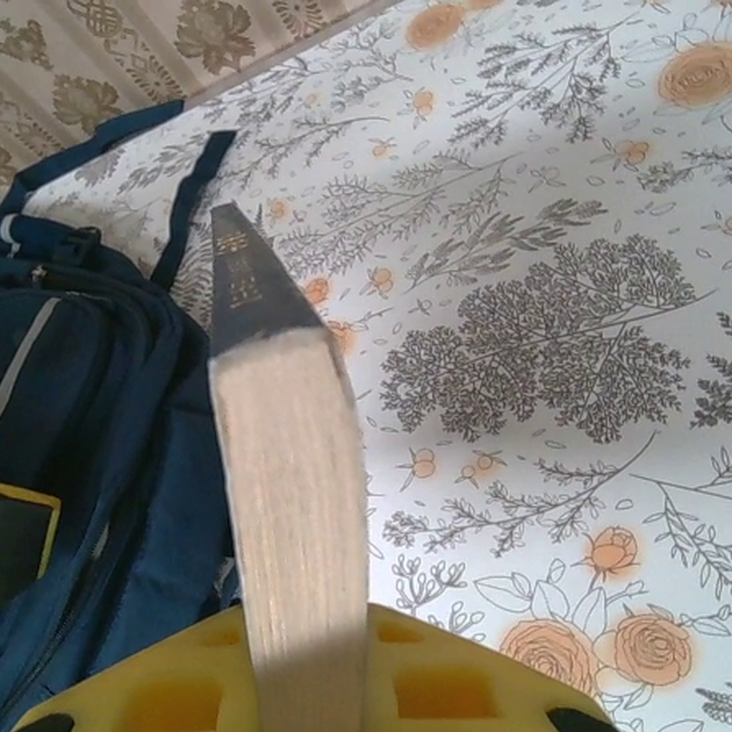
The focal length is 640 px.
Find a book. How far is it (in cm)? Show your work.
Location: (282, 393)
Edges: (229, 503), (365, 483)
Apparent size = √((365 − 229)² + (503 − 483)²) = 137 px
Actual size ≈ 1.1 cm
Distance from the camera = focal length × actual size / apparent size = 640 × 1.1 / 137 = 5.1 cm
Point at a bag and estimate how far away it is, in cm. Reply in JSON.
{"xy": [85, 405], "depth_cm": 35.6}
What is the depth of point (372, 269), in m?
0.384
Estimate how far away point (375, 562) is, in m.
0.316
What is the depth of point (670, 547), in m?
0.258
